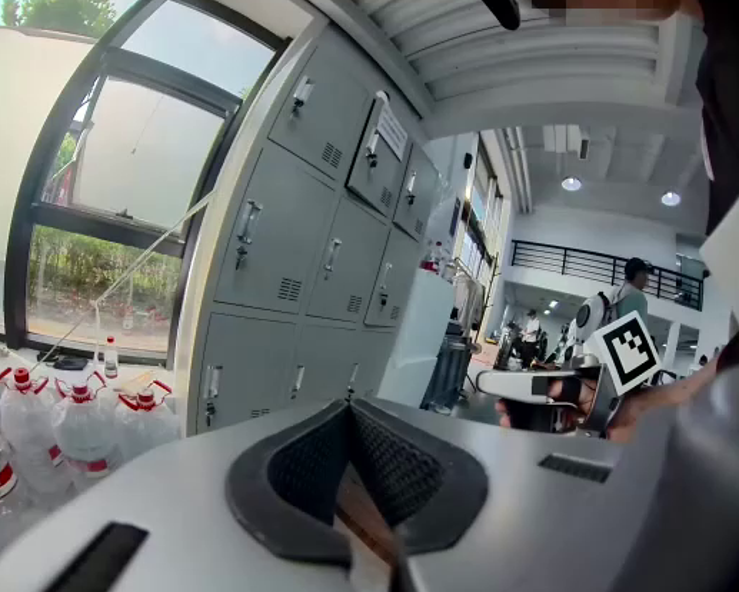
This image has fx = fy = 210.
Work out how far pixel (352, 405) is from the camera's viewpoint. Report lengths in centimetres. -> 9.9
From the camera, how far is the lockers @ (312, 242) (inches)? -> 24.8
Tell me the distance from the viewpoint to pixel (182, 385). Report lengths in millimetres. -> 516
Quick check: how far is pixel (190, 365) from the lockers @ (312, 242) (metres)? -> 0.490
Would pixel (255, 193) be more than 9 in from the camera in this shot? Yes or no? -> Yes
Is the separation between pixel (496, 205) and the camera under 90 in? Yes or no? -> No
